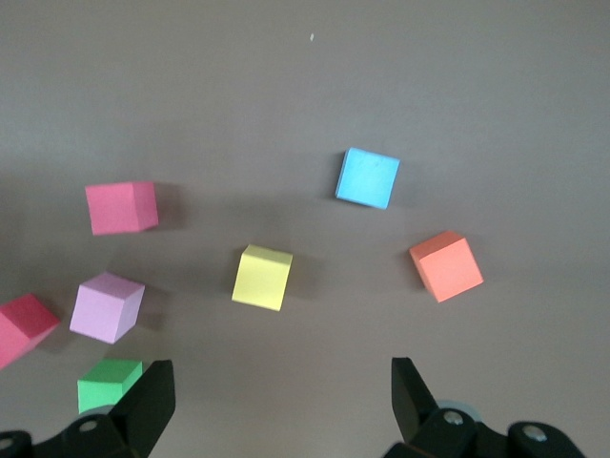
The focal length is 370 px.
Question: How far must I translate sideways so my jaws align with the yellow block at pixel <262, 278>, in cm?
Answer: left 4.2 centimeters

Question: Checking: how far is the orange cube at pixel <446, 265> from my camera right now, in cm?
Answer: about 45.3 centimeters

Question: What lateral offset separates the orange cube at pixel <446, 265> from the gripper's fingertips, in cm?
Answer: right 18.5 centimeters

Question: What advance is still needed to bring the fingertips level with the yellow block at pixel <262, 278>, in cm?
Answer: about 29.2 centimeters

